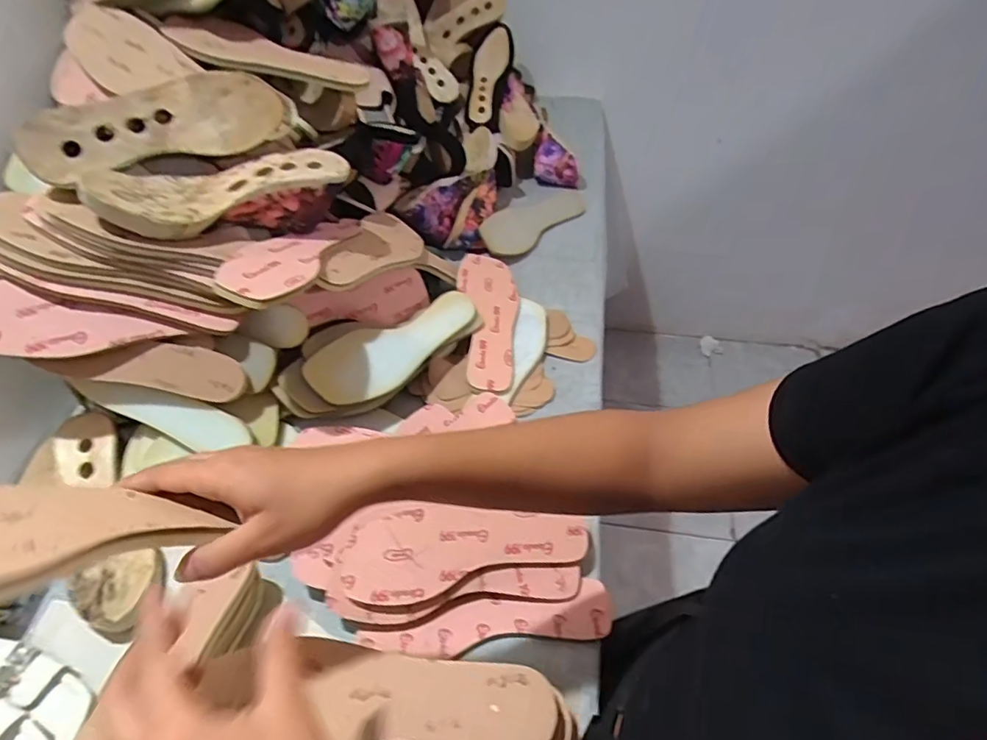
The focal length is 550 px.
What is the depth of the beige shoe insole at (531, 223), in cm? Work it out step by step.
Endpoints: (484, 245), (584, 199)
Real span ≈ 19.0 cm
Span in pixels = sqrt((584 - 484)^2 + (245 - 199)^2) = 110 px
Depth = focal length * real span / span in pixels = 550 * 19.0 / 110 = 95.0 cm
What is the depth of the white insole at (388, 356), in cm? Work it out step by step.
Endpoints: (307, 383), (475, 312)
Real span ≈ 22.8 cm
Span in pixels = sqrt((475 - 307)^2 + (383 - 312)^2) = 182 px
Depth = focal length * real span / span in pixels = 550 * 22.8 / 182 = 68.9 cm
